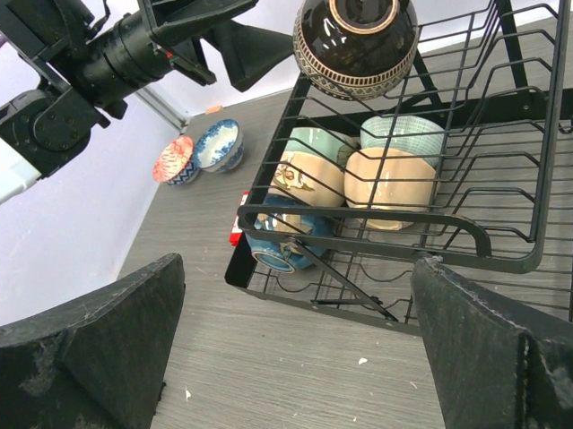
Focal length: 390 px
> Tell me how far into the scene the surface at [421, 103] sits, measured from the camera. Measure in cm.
approximately 48.6 centimeters
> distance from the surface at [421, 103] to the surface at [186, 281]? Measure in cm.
approximately 48.6 centimeters
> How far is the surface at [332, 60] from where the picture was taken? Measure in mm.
approximately 314 millimeters
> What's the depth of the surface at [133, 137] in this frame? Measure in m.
approximately 0.972 meters
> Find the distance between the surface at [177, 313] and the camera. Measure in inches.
approximately 5.6 inches
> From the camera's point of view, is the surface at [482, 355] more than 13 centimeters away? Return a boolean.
false
